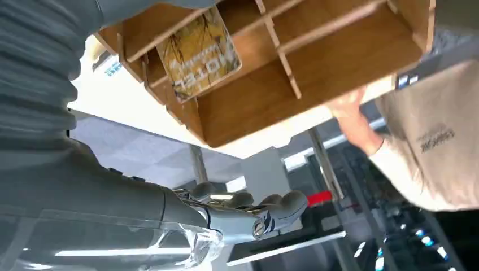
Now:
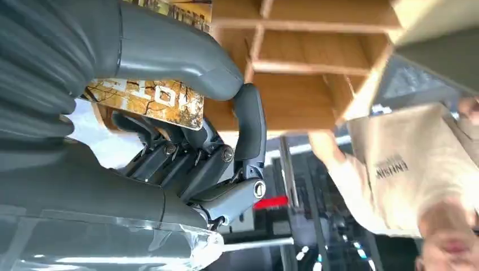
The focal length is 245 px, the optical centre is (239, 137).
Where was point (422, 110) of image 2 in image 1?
[456, 70]
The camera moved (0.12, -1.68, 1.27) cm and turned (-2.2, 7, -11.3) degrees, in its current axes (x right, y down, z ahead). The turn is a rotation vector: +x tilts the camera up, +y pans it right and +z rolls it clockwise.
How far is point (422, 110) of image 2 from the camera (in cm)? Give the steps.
In image 1: (456, 70)
Lens distortion: small
Corrected for the turn = (456, 70) rotated by (2.2, -7, 11.3) degrees = (418, 104)
Shift in y = 104 − 110 = -6 px, too small to triangulate
Depth ≈ 74.8 cm
